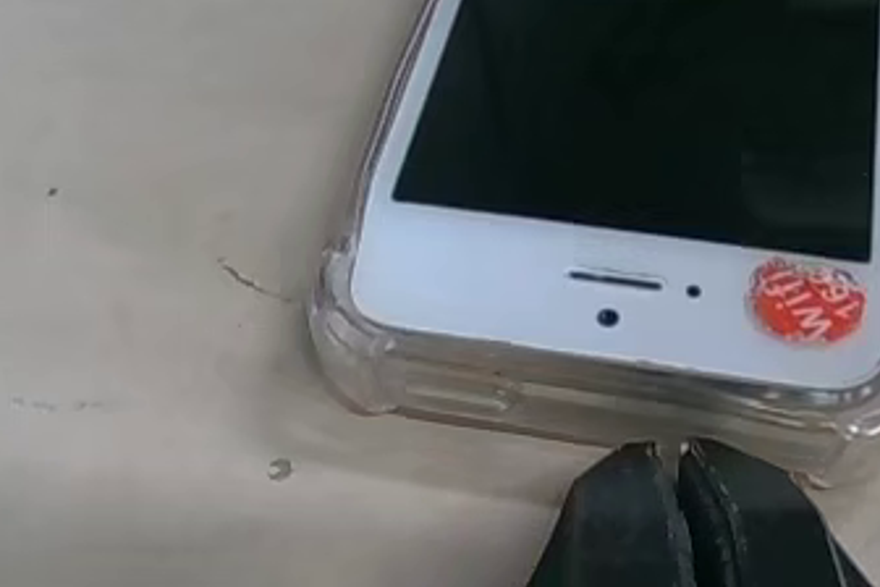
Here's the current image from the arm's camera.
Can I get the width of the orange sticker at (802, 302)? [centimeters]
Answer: around 1.1 cm
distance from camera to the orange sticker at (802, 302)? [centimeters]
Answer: around 10.0 cm
